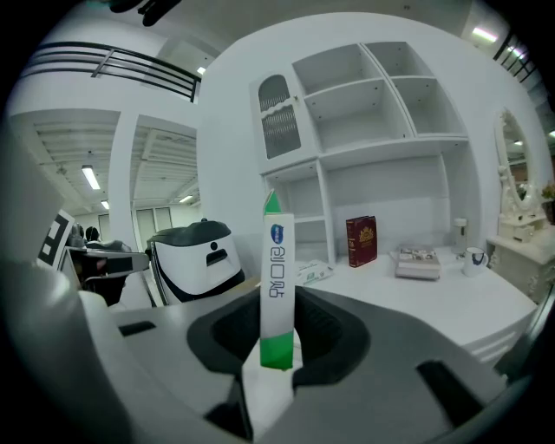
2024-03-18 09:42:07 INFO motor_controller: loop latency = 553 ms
**Tell me which of the spot at pixel (245, 269) and the box at (278, 278) sits nearer to the lens. Answer in a sentence.**
The box at (278, 278) is closer.

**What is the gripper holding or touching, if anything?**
A slim white and green box

**Give me the depth of the spot at pixel (306, 342). Tell me briefly.**
Depth: 7.5 cm.

**If I'm looking through this camera, how far away is the spot at pixel (192, 296)? Answer in a sentence.**
Its depth is about 62.1 cm.

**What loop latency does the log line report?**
The log line reports a loop latency of 553 ms.

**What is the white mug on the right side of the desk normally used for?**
It is normally used for drinking hot or cold drinks.

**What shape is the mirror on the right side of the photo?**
The mirror is oval.

